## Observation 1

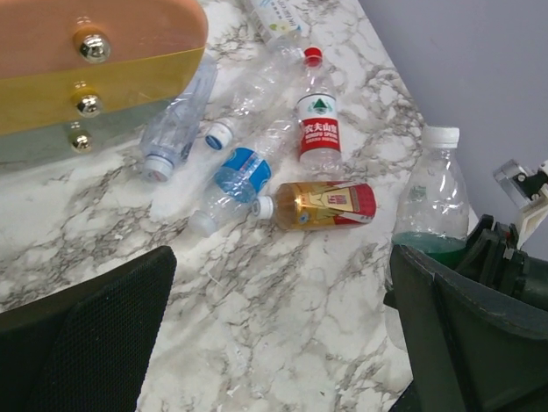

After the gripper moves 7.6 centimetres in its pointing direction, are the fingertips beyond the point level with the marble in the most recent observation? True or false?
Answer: false
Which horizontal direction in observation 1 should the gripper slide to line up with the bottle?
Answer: right
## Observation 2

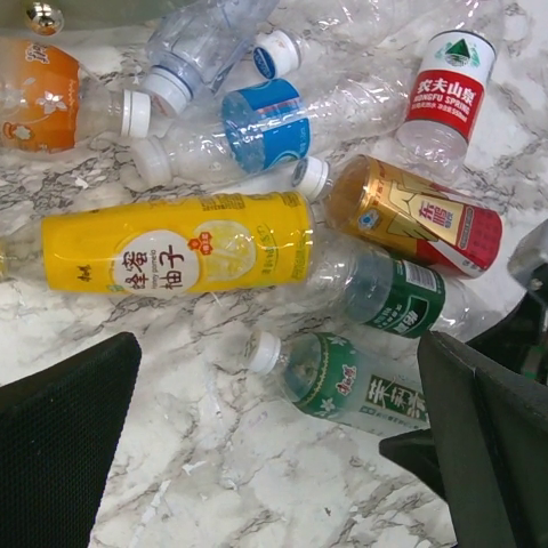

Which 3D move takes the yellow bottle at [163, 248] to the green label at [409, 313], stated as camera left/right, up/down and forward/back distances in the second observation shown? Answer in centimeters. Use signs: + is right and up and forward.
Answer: +17.1, -4.6, +8.3
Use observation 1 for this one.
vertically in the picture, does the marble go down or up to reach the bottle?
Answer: up
